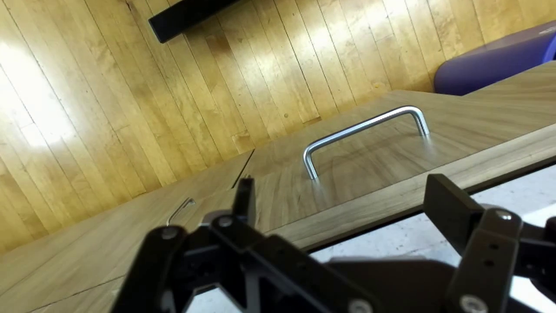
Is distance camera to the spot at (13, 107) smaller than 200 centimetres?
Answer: yes
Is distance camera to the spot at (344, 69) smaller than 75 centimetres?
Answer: no
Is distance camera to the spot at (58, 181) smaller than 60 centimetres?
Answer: no
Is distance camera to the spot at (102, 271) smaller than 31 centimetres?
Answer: no
